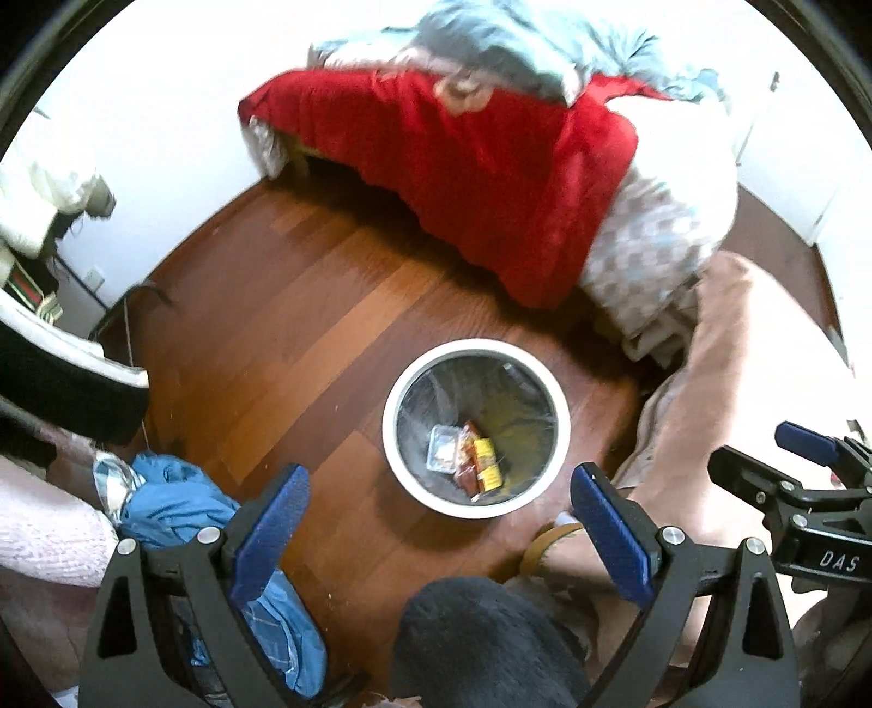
Prompt: Which direction, right or left, would a robot push the blue cloth seen at x=177, y=500 to get it to the white round trash bin seen at x=491, y=384?
Response: Right.

Prompt: I'm curious, is the white round trash bin seen at x=491, y=384 wider than 200 mm?
Response: Yes.

Prompt: To get the white round trash bin seen at x=491, y=384 onto the blue cloth seen at x=177, y=500, is the required image direction down or up?
Response: Down.

